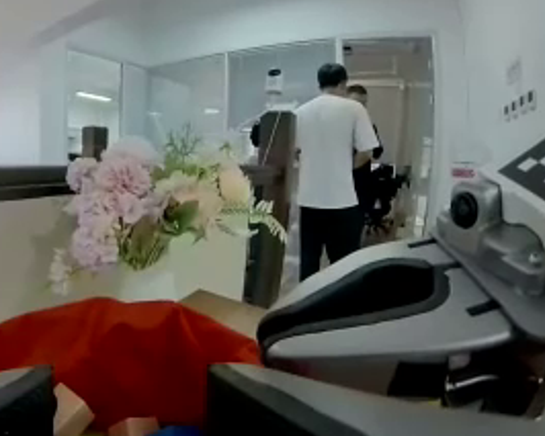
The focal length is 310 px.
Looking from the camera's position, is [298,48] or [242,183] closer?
[242,183]

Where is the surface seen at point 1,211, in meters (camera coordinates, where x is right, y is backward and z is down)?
(-0.285, -0.244, -0.007)

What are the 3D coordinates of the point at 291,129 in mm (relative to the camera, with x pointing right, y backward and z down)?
(104, -1529, -418)

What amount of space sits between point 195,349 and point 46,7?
3.024 metres

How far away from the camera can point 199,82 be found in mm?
3671

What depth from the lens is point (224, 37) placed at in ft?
11.144

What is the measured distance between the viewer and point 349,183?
7.383 ft

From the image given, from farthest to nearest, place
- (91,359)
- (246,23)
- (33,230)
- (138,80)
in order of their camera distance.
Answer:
(138,80)
(246,23)
(33,230)
(91,359)

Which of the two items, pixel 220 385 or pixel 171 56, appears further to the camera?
pixel 171 56

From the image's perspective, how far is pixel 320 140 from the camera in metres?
2.187

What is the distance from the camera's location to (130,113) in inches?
143.18

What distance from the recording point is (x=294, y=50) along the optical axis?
3.367 metres

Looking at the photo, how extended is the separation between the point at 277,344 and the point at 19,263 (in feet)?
1.039

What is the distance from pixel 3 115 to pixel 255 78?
2943mm

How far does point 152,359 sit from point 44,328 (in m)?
0.081

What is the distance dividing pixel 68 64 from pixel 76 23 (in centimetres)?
90.8

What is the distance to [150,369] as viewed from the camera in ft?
0.639

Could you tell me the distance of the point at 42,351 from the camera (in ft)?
0.517

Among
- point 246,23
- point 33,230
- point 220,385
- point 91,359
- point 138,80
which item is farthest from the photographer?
point 138,80

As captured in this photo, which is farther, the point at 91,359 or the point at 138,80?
the point at 138,80

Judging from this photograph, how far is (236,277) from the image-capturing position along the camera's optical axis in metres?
0.920

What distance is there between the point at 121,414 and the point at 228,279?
675 mm

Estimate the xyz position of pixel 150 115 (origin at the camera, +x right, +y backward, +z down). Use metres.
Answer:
(-1.592, -3.923, -1.447)
